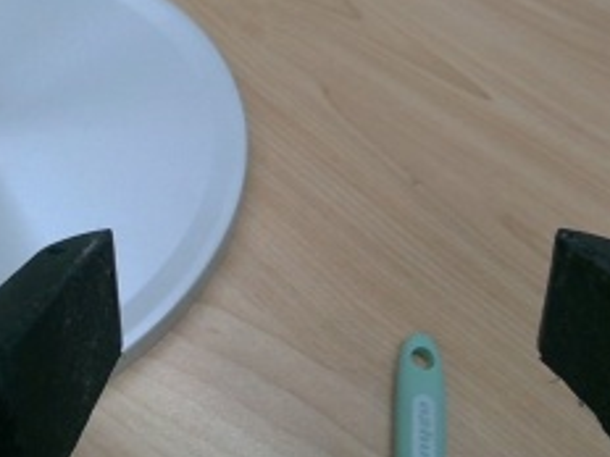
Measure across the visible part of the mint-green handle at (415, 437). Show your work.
Physical size ≈ 1.5 cm
Edge pixels: (395, 437), (445, 437)
Size in pixels = 445 − 395 = 50 px
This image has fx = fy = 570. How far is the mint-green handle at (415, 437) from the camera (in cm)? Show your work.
Distance from the camera = focal length × physical size ÷ size in pixels = 570 × 1.5 ÷ 50 = 17.1 cm
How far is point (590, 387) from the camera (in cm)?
8.7
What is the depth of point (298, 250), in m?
0.199
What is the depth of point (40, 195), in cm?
18.7
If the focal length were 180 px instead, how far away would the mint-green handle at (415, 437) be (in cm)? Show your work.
Distance from the camera = focal length × physical size ÷ size in pixels = 180 × 1.5 ÷ 50 = 5.4 cm
